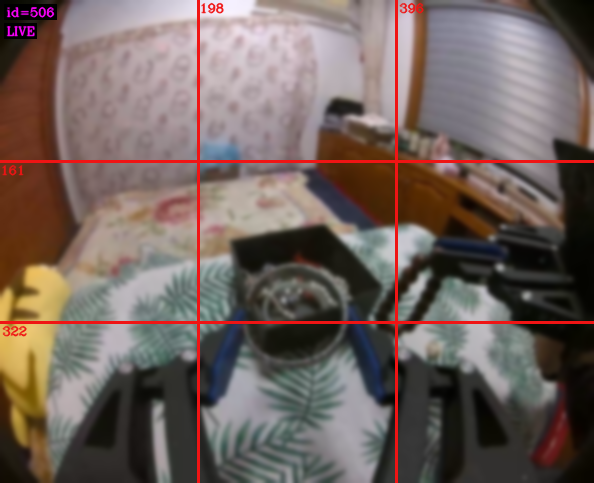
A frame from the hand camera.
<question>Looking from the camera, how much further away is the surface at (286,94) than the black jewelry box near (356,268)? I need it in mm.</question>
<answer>1430</answer>
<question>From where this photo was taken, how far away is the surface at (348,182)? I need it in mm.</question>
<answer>1868</answer>
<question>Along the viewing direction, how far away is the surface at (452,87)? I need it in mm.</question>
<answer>1099</answer>
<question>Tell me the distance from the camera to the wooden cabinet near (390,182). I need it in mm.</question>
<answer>1459</answer>
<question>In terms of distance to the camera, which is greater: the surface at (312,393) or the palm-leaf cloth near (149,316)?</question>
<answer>palm-leaf cloth near (149,316)</answer>
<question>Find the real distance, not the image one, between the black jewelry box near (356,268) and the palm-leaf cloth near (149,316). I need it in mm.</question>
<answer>252</answer>
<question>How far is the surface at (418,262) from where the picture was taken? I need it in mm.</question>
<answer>142</answer>
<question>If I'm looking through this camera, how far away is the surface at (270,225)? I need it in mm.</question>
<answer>929</answer>
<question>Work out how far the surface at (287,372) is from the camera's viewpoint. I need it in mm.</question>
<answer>196</answer>
